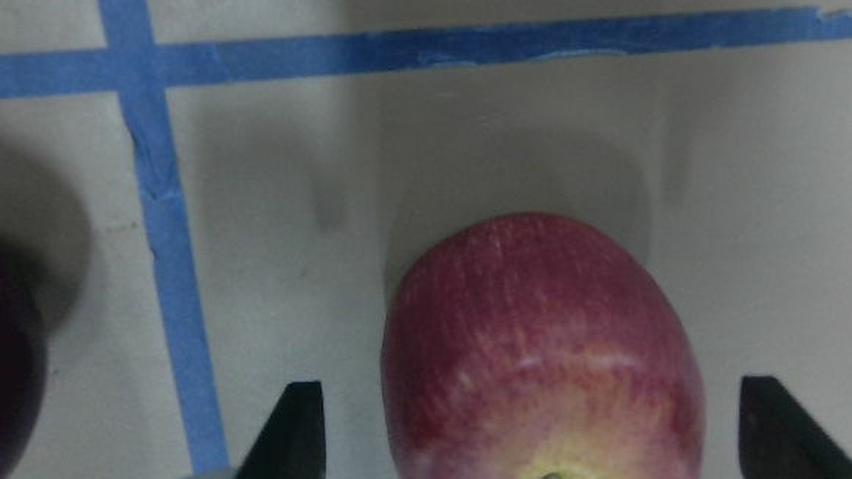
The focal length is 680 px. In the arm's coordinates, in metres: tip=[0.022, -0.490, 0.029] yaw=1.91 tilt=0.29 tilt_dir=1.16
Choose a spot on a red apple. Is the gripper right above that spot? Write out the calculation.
Red apple: pixel (544, 381)
Spot straight below the gripper: (526, 393)
Error right in the image ~ -0.002 m
Error up in the image ~ 0.020 m
Image right, in the arm's axes = (cos(yaw), sin(yaw)) = (cos(1.91), sin(1.91)) = (-0.333, 0.943)
Image up, in the arm's axes = (-sin(yaw), cos(yaw)) = (-0.943, -0.333)
Move = error right * image right + error up * image up = -0.002 * (-0.333, 0.943) + 0.020 * (-0.943, -0.333) = (-0.018, -0.009) m
Target = tip + move = (0.022, -0.490) + (-0.018, -0.009) = (0.004, -0.499) m
Distance to move = sqrt((-0.018)**2 + (-0.009)**2) = 0.02012 m
Lined up (within 0.02 m)? 0.02012 >= 0.02, so no
